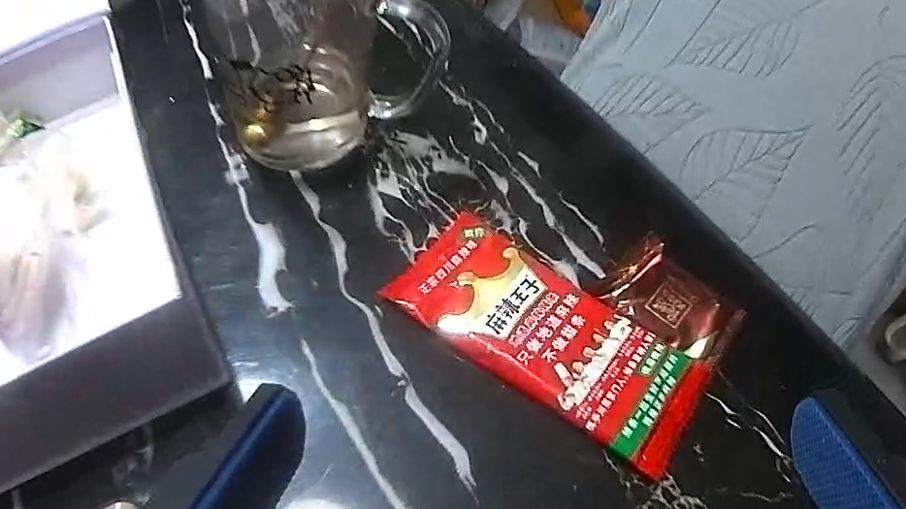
how long is the red snack packet located at (x=472, y=286)
Options: 13 centimeters | 23 centimeters | 39 centimeters | 68 centimeters
-> 13 centimeters
